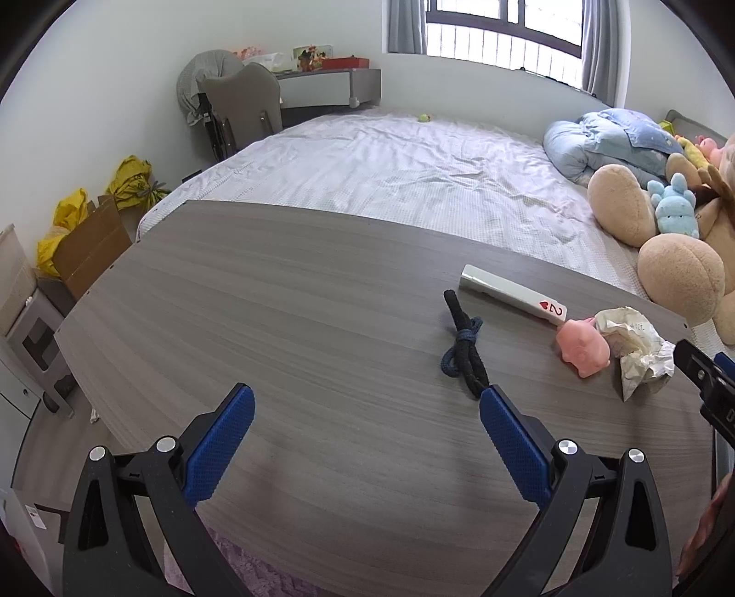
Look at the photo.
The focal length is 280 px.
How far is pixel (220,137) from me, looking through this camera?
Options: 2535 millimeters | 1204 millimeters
1204 millimeters
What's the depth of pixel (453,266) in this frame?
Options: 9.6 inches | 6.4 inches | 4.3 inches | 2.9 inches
9.6 inches
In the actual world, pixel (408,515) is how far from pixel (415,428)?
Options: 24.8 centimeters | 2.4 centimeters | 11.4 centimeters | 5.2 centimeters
5.2 centimeters
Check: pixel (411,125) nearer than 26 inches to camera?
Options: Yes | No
No
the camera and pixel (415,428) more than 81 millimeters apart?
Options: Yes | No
Yes
